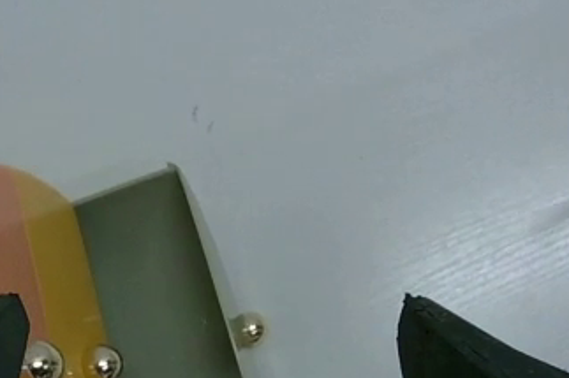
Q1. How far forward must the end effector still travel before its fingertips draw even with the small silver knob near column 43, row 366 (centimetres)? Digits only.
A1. 6.2

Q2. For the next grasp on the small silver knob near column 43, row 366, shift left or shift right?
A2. left

